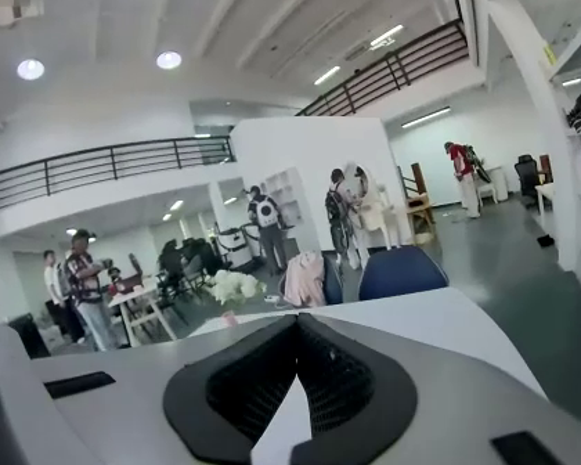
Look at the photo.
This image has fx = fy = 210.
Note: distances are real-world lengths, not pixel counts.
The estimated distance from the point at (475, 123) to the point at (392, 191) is 2.98 meters.
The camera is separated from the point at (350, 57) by 5.62 meters.
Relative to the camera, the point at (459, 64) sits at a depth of 2.37 meters.
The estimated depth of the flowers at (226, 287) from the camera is 0.68 meters.
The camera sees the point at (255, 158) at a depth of 4.68 meters.
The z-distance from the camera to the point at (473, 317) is 0.48 meters.
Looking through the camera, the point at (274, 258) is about 3.83 meters away.
